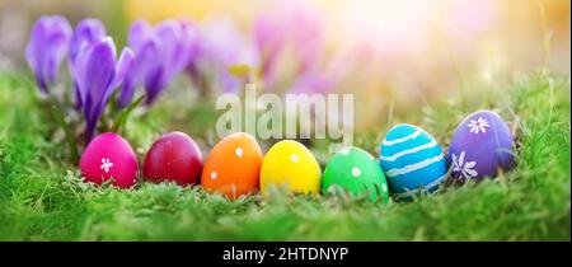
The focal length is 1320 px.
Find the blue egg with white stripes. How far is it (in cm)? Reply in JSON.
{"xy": [412, 162], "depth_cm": 97.2}
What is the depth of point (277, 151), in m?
0.973
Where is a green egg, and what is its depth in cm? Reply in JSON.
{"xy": [355, 174], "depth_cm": 95.5}
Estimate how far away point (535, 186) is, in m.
0.896
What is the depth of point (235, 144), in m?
0.994
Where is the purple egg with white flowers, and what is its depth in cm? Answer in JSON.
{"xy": [481, 146], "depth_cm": 96.1}
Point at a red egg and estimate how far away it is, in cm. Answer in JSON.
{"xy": [173, 160], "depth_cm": 101.2}
